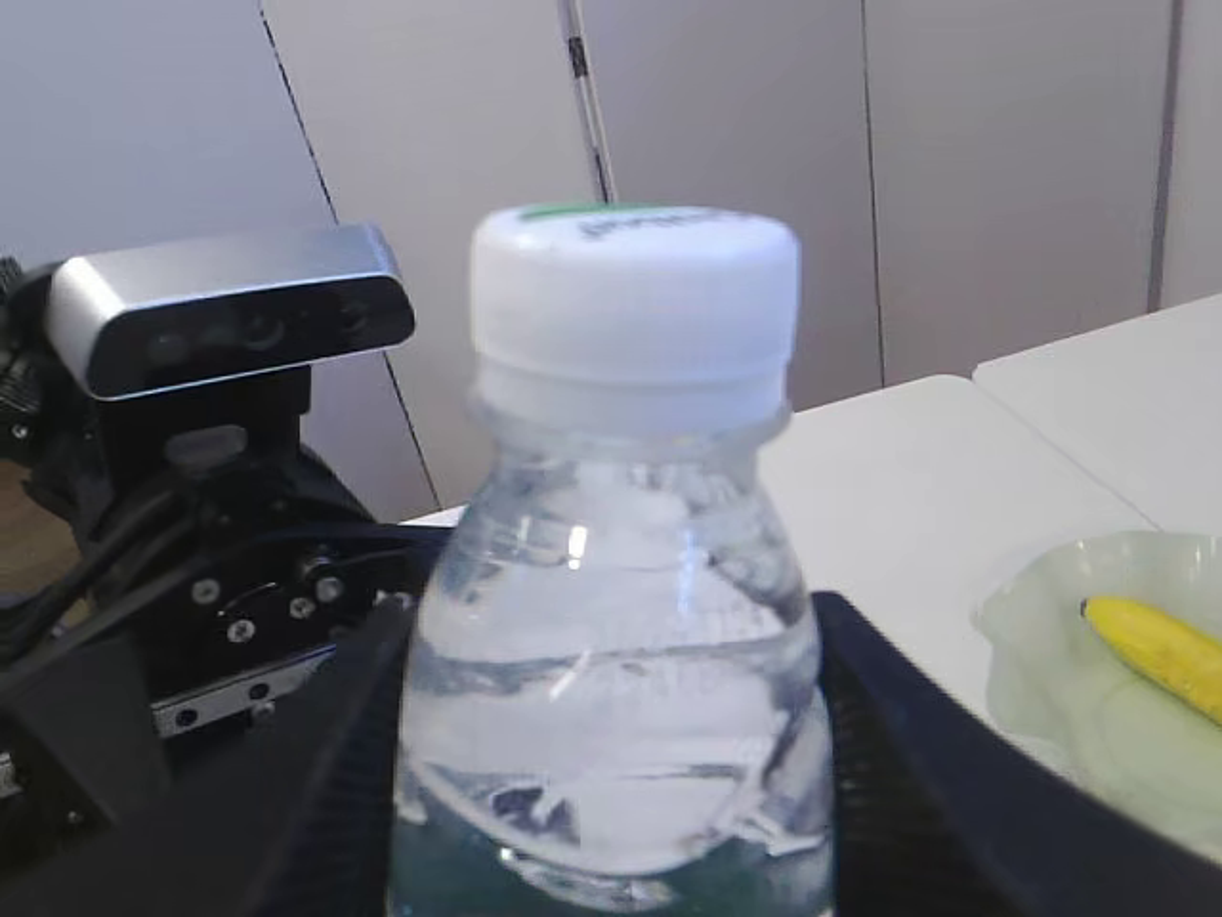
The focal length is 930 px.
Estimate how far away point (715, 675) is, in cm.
9.3
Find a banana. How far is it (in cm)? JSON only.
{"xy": [1156, 652], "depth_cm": 53.6}
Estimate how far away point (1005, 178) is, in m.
1.39
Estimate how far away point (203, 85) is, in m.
1.25
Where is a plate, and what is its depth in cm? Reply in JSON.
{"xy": [1041, 633], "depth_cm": 56.8}
